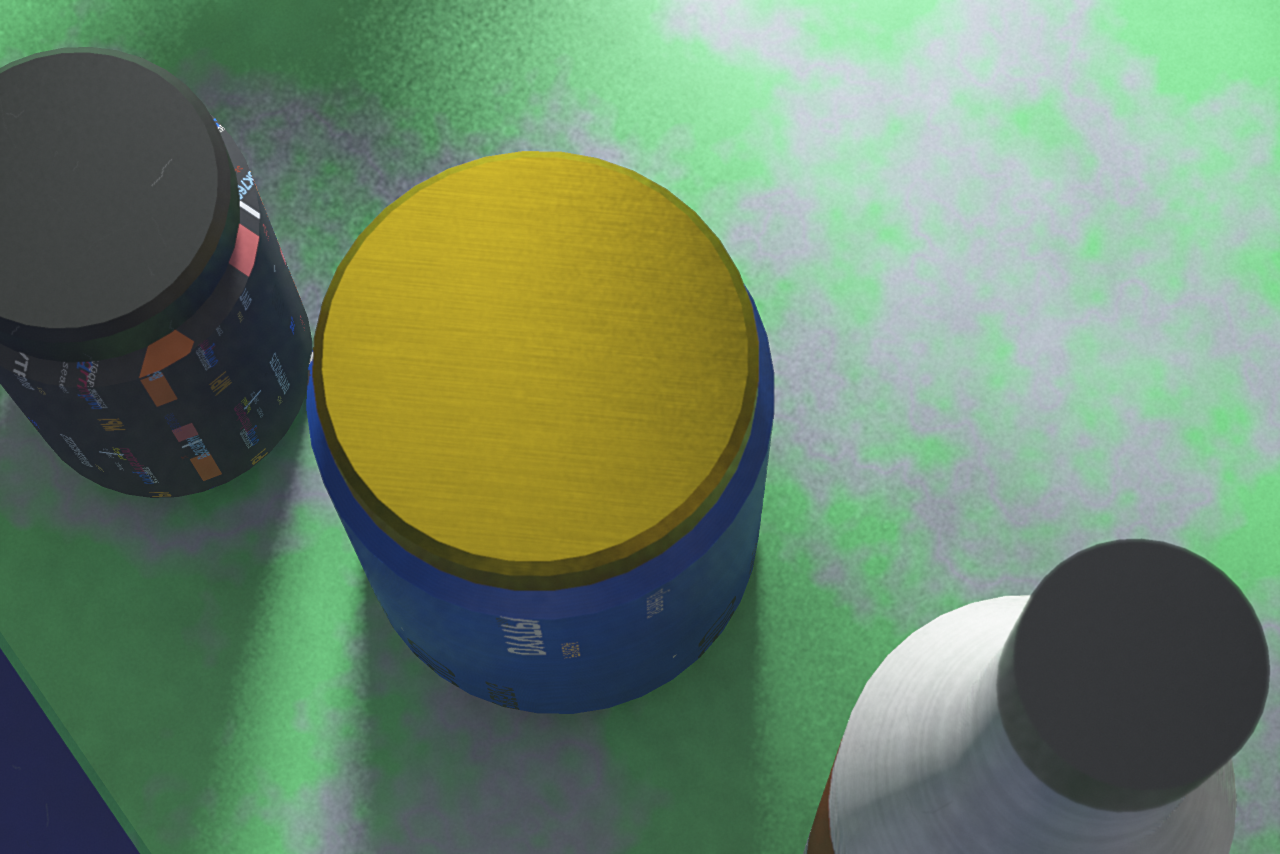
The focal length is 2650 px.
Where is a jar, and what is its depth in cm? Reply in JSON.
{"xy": [545, 427], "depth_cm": 44.4}
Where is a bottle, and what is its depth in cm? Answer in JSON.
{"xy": [1059, 718], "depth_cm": 30.9}
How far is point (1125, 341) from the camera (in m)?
0.566
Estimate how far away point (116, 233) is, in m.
0.467
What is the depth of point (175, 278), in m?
0.464
